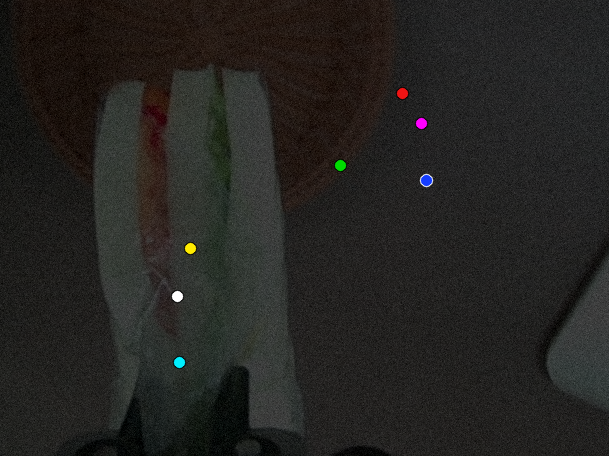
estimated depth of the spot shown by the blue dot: 570 mm
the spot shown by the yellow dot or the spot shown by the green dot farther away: the spot shown by the green dot
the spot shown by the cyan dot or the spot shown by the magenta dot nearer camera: the spot shown by the cyan dot
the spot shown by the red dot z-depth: 545 mm
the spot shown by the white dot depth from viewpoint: 138 mm
